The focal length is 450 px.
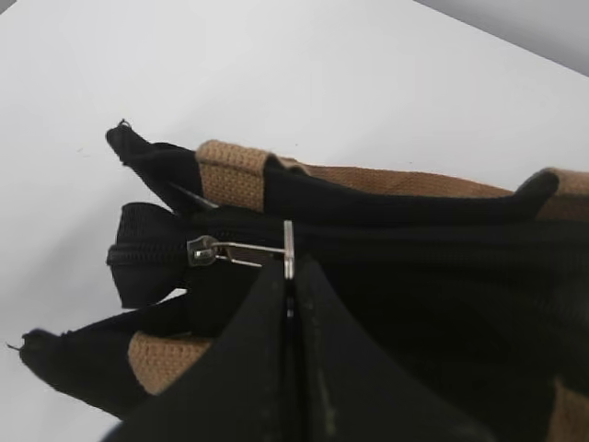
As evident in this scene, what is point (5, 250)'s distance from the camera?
412 millimetres

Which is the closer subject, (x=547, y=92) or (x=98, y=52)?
(x=547, y=92)

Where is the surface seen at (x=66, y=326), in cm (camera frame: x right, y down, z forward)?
(-18.5, 9.8, 36.6)

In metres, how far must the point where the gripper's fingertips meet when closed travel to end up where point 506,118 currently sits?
0.30

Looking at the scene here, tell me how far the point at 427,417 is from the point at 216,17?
0.49m

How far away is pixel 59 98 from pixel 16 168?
0.279ft

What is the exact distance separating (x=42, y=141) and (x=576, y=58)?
50.5cm

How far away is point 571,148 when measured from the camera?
0.34m

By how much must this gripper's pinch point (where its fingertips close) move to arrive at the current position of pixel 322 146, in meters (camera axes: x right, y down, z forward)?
(0.023, -0.075, 0.264)

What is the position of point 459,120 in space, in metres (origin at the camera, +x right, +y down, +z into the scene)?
(0.132, -0.068, 0.367)

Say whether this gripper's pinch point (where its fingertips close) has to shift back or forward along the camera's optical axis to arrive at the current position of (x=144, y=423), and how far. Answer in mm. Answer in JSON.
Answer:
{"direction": "back", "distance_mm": 64}

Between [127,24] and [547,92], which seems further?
[127,24]

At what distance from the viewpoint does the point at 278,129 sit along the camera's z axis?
1.321 feet

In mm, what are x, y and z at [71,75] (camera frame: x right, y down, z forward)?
(-243, -138, 491)

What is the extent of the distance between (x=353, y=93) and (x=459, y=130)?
3.81 inches

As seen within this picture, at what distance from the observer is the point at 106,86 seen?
47.2cm

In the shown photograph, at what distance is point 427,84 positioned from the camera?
0.39 m

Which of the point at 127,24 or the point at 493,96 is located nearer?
the point at 493,96

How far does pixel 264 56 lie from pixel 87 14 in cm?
23.9

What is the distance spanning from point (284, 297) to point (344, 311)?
0.55 inches

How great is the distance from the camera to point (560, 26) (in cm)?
38.6

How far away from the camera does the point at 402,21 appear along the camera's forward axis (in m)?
0.43

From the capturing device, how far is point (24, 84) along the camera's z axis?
502 millimetres

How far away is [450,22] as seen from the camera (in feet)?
1.36

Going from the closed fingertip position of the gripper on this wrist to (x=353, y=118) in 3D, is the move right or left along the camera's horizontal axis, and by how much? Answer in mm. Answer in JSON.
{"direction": "right", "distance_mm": 51}
